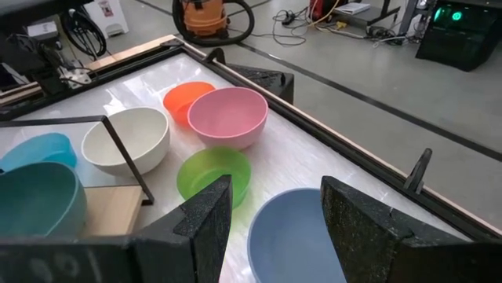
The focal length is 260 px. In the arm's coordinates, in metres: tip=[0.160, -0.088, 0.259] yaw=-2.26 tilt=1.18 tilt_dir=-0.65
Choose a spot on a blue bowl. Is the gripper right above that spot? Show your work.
Blue bowl: pixel (302, 235)
Where the gripper would land: below the image
Error right in the image ≈ 0.031 m
Error up in the image ≈ 0.099 m
Image right, in the arm's axes = (cos(yaw), sin(yaw)) = (cos(-2.26), sin(-2.26)) = (-0.636, -0.772)
Image up, in the arm's axes = (-sin(yaw), cos(yaw)) = (0.772, -0.636)
Move = error right × image right + error up × image up = 0.031 × (-0.636, -0.772) + 0.099 × (0.772, -0.636) = (0.057, -0.087) m
New position = tip + move = (0.160, -0.088) + (0.057, -0.087) = (0.217, -0.175) m
Length of the move = √(0.057² + (-0.087)²) = 0.104 m
Lined up (within 0.02 m)? 0.104 ≥ 0.02, so no
